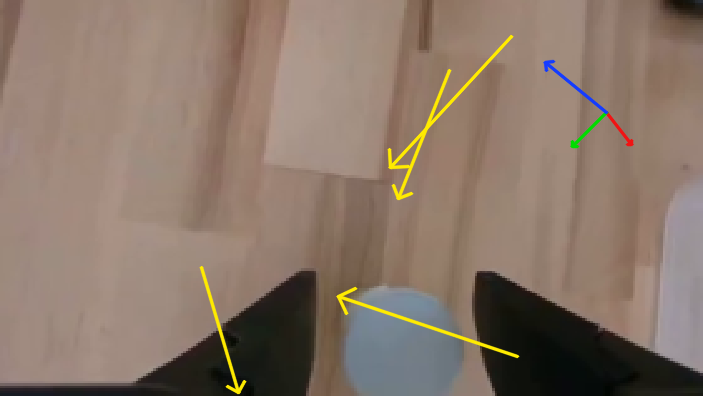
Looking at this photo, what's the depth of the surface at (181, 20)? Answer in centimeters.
17.0
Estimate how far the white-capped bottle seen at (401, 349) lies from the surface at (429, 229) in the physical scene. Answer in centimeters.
7.1
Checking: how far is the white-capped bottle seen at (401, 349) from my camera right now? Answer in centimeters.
9.7
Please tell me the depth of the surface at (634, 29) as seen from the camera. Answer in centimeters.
17.7
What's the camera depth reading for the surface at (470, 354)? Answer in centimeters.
15.7
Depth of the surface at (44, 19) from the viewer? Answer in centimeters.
16.8
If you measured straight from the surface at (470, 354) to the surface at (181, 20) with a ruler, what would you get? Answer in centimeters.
15.8
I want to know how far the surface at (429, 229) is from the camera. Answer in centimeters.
16.3
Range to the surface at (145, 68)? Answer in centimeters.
16.7
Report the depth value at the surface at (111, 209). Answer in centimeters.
16.0
